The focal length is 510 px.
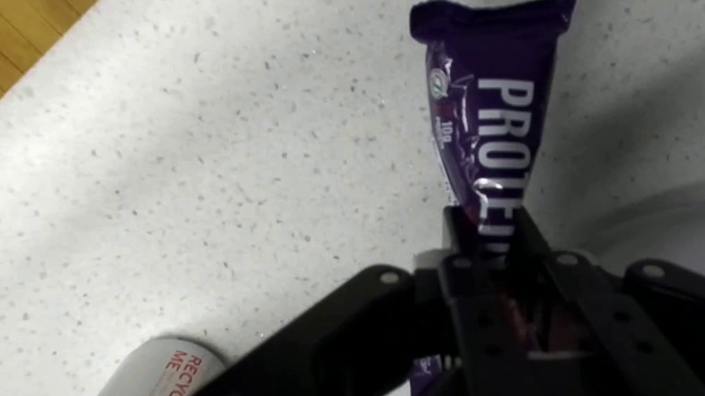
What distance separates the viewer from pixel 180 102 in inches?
8.85

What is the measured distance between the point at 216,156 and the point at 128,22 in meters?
0.064

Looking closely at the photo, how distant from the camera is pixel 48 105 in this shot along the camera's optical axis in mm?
228

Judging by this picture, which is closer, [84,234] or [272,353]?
[272,353]

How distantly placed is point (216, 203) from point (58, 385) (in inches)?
5.33

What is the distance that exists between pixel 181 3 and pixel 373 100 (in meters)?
0.086

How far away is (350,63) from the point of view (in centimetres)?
21.6

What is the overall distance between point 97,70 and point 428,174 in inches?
5.80

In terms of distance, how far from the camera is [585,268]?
0.120m

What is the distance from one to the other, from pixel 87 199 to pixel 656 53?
259 mm

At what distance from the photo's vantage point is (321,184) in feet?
0.772

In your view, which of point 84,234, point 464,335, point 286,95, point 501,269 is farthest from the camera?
point 84,234

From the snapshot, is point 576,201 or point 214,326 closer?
point 576,201

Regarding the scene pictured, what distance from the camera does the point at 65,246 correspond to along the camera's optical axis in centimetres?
25.1

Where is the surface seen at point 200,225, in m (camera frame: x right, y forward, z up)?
(-0.070, 0.245, -0.012)

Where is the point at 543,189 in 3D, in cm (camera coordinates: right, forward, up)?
(8.9, 23.2, 0.4)

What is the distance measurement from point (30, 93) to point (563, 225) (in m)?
0.242

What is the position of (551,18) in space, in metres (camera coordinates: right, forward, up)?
(0.054, 0.134, 0.048)

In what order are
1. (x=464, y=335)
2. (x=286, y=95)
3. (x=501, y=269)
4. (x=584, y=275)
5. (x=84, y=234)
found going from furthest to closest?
(x=84, y=234) → (x=286, y=95) → (x=501, y=269) → (x=584, y=275) → (x=464, y=335)

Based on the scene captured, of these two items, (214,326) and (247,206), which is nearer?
(247,206)

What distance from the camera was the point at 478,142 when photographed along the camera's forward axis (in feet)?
0.472

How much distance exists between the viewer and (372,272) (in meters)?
0.125

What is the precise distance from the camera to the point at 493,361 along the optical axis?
0.084m
